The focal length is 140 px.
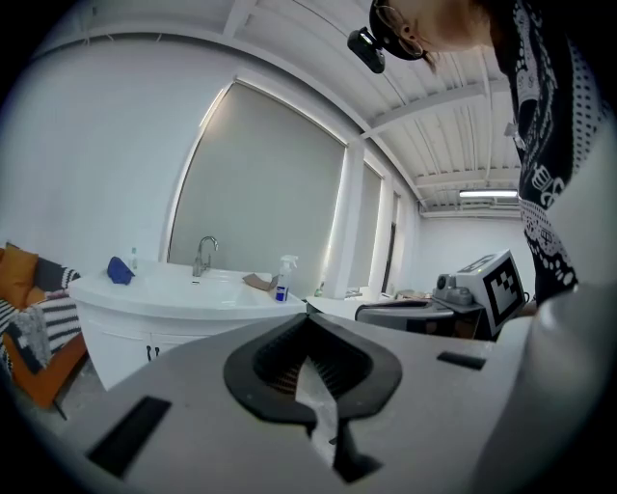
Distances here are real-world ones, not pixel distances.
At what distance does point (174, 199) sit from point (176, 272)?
51.8cm

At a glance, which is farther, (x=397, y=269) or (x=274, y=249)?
(x=397, y=269)

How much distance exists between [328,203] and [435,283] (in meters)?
3.29

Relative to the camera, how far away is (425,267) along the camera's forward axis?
115.22 inches

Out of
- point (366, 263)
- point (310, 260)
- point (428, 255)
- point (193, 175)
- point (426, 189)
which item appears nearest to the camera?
point (193, 175)

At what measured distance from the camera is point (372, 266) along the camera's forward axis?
222.6 cm

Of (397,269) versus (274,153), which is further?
(397,269)

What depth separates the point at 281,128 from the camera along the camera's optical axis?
1233 millimetres

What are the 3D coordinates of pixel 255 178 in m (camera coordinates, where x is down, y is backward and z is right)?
(-0.568, -1.153, -0.429)

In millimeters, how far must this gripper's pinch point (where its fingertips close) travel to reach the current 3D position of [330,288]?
1578

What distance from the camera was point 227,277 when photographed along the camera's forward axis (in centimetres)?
87.5

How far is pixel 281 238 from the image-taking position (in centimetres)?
133.4

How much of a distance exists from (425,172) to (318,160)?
2342mm

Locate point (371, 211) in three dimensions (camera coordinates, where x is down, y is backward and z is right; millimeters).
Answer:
(-521, -2139, 1032)

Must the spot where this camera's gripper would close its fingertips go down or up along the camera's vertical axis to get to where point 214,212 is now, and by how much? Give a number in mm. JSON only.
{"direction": "up", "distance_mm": 298}

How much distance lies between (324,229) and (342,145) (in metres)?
1.22

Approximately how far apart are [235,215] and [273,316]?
0.85 m

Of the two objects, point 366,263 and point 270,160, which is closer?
point 270,160

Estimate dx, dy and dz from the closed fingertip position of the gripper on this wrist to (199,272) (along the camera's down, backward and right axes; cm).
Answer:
(11.5, -65.0, -65.6)

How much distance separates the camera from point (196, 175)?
2.892 feet

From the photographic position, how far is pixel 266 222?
4.068 feet

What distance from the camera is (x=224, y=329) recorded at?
0.50m

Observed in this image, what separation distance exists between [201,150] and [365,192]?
207.1 centimetres

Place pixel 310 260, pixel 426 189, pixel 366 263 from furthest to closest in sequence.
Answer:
pixel 426 189
pixel 366 263
pixel 310 260

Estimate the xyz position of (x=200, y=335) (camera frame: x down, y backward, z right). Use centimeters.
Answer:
(36.0, -44.6, -42.0)

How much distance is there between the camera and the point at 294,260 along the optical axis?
708mm

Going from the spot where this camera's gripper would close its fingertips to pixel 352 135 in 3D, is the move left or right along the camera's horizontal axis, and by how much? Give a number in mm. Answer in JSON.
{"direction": "right", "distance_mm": 597}
